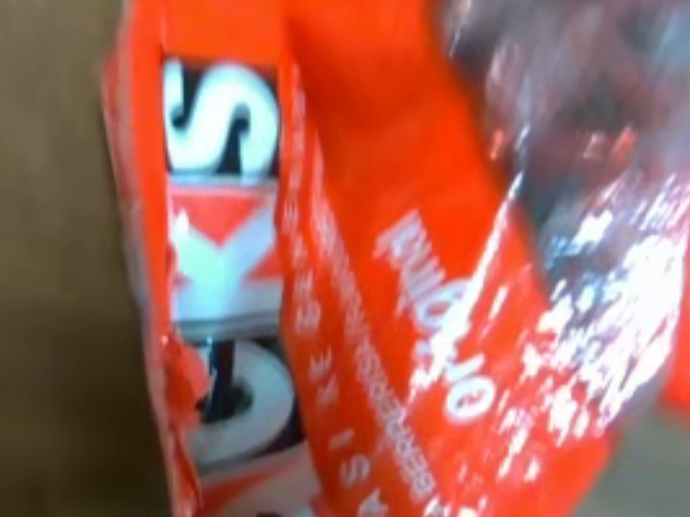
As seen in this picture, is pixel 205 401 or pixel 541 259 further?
pixel 541 259

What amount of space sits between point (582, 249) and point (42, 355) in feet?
0.25

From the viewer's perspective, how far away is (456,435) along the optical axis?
0.346 feet

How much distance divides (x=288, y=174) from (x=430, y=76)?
0.02 m

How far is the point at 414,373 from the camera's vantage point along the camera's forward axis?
0.339 feet

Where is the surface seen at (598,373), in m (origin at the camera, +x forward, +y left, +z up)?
(0.120, -0.034, -0.016)

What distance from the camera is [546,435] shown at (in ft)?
0.38

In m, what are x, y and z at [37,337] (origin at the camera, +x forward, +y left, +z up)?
(0.111, 0.043, -0.011)

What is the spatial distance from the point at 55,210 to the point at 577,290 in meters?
0.07

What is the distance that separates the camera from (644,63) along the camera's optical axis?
127mm

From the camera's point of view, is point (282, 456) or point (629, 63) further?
point (629, 63)

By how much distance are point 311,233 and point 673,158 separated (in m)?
0.06

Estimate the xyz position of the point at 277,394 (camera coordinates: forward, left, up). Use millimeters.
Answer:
(98, 8, -16)

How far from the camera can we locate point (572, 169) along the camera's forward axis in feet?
0.39

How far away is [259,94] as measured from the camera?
9.8 cm

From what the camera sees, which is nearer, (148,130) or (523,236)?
(148,130)

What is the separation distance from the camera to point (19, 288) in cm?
11.0

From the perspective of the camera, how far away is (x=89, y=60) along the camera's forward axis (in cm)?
12.1

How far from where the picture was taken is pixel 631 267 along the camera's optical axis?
12.4 cm
